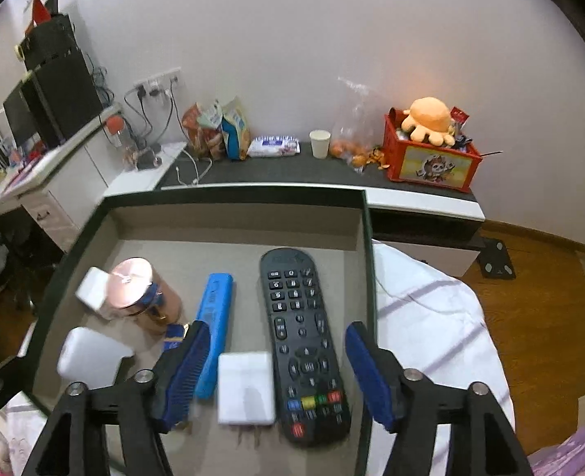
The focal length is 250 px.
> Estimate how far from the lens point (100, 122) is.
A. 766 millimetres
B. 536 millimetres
A
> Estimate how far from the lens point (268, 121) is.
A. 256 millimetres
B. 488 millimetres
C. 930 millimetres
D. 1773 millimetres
C
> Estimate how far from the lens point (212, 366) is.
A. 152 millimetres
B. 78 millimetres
A
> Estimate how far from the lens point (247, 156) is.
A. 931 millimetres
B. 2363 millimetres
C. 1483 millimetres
A
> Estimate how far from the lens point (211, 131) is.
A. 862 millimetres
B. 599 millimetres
A
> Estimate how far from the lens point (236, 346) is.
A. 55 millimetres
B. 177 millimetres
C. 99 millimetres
B
